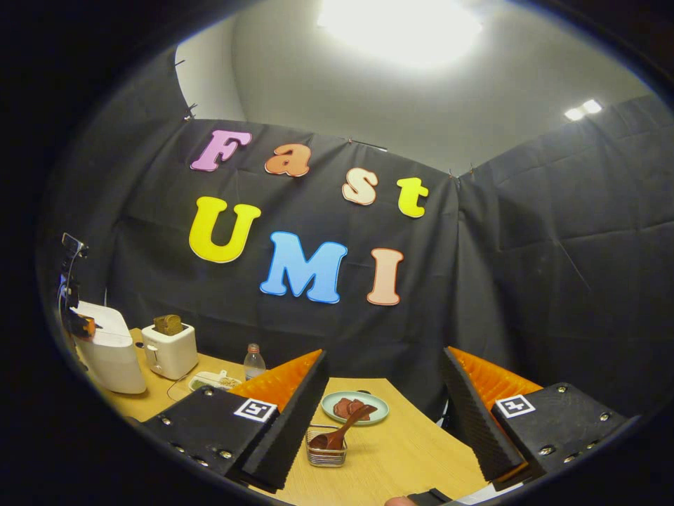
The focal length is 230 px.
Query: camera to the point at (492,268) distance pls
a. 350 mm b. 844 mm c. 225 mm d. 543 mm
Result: b
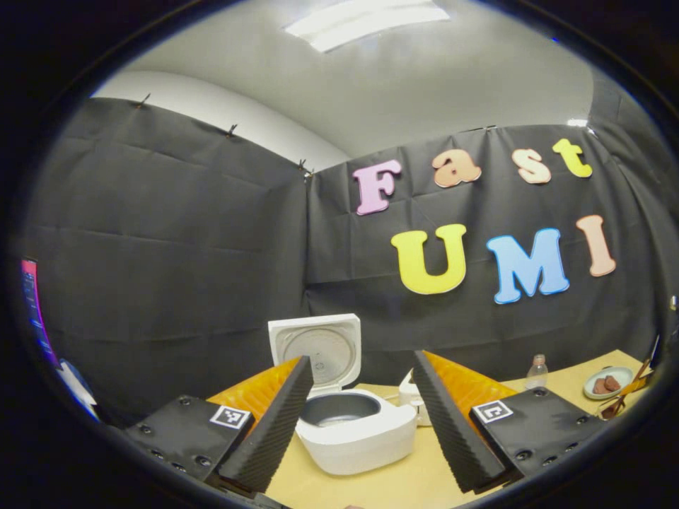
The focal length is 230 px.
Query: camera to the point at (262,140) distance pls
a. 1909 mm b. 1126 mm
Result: a
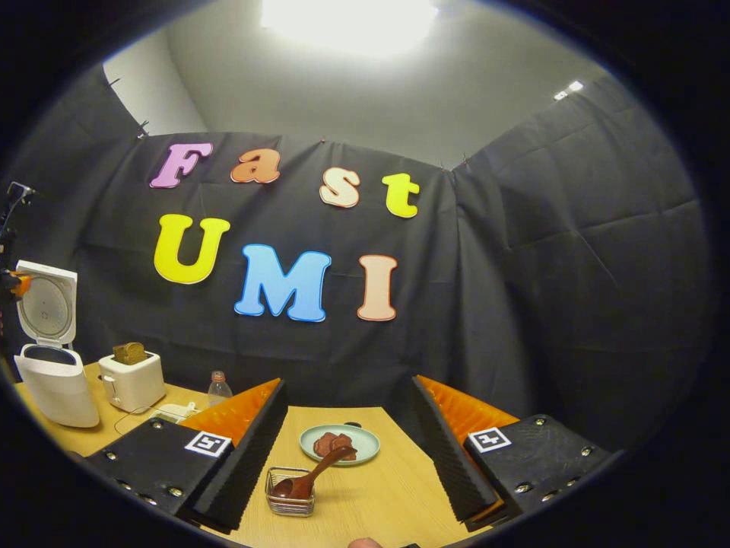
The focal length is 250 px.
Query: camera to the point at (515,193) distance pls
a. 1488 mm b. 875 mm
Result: b
